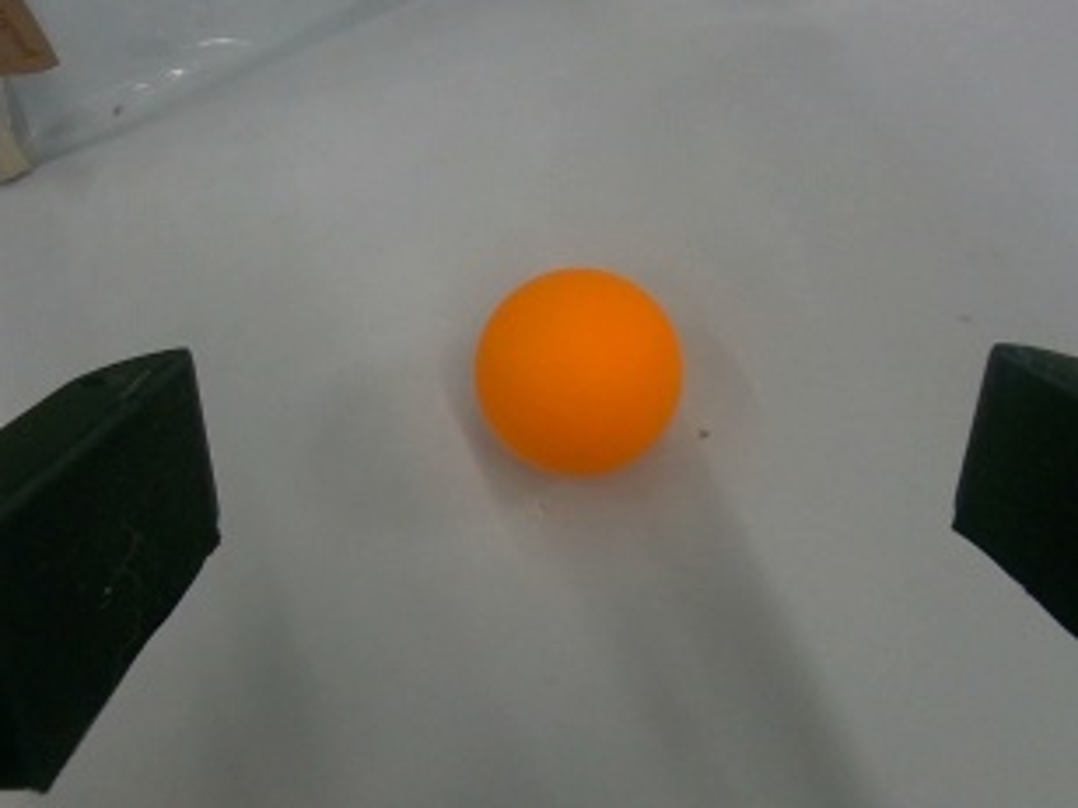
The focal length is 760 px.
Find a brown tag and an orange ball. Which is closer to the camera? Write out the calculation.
Brown tag: pixel (5, 29), depth ≈ 15.8 cm
Orange ball: pixel (579, 344), depth ≈ 13.4 cm
Comparison: 13.4 < 15.8
Answer: orange ball
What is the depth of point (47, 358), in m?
0.174
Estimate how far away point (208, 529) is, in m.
0.084
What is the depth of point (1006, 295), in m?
0.174
